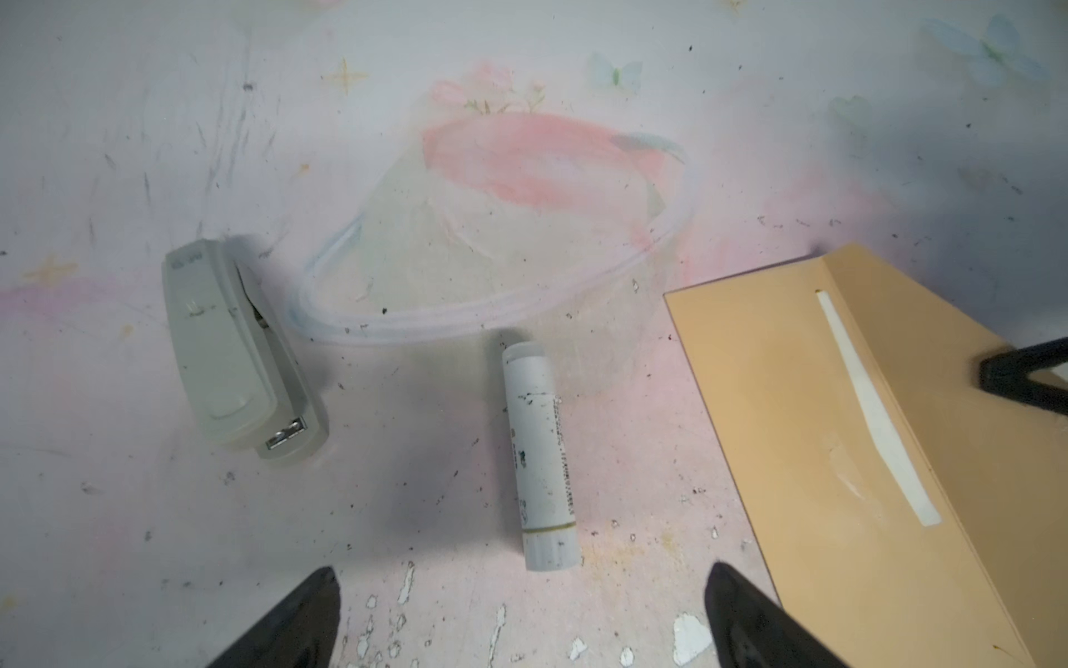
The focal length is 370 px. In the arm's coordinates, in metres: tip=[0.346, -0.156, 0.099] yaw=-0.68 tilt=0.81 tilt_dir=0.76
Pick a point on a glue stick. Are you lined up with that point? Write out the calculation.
Glue stick: at (540, 451)
Spot straight below the gripper: (490, 547)
Offset right in the picture ≈ 0.021 m
Offset up in the picture ≈ 0.040 m
Picture right, in the arm's axes = (cos(yaw), sin(yaw)) = (cos(-0.68), sin(-0.68)) = (0.778, -0.629)
Picture up, in the arm's axes = (-sin(yaw), cos(yaw)) = (0.629, 0.778)
Move = offset right × picture right + offset up × picture up = 0.021 × (0.778, -0.629) + 0.040 × (0.629, 0.778) = (0.041, 0.018) m
Target = tip + move = (0.346, -0.156) + (0.041, 0.018) = (0.387, -0.138) m
Distance to move = √(0.041² + 0.018²) = 0.045 m
Lined up (within 0.02 m)? 0.045 ≥ 0.02, so no
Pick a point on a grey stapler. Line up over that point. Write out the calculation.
Grey stapler: at (237, 358)
Spot straight below the gripper: (490, 547)
Offset right in the picture ≈ -0.106 m
Offset up in the picture ≈ 0.071 m
Picture right, in the arm's axes = (cos(yaw), sin(yaw)) = (cos(-0.68), sin(-0.68)) = (0.778, -0.629)
Picture up, in the arm's axes = (-sin(yaw), cos(yaw)) = (0.629, 0.778)
Move = offset right × picture right + offset up × picture up = -0.106 × (0.778, -0.629) + 0.071 × (0.629, 0.778) = (-0.038, 0.122) m
Target = tip + move = (0.346, -0.156) + (-0.038, 0.122) = (0.308, -0.034) m
Distance to move = √((-0.038)² + 0.122²) = 0.128 m
Lined up already (within 0.02 m)? 0.128 ≥ 0.02, so no
